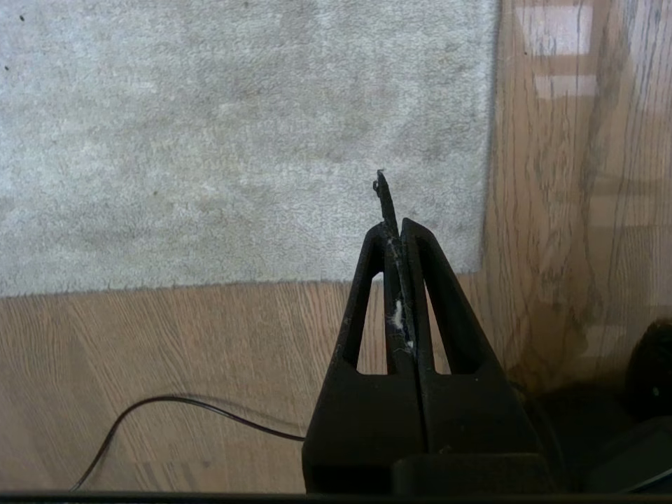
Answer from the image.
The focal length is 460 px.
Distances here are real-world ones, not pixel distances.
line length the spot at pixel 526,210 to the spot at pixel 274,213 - 26.0 centimeters.
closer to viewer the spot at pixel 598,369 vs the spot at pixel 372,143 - The spot at pixel 372,143.
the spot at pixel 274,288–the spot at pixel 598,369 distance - 40.4 centimeters.
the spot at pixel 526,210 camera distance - 45.9 centimeters.
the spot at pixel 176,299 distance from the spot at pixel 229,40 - 28.7 centimeters.
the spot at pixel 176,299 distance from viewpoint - 53.0 centimeters.
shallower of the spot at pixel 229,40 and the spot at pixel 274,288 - The spot at pixel 229,40.
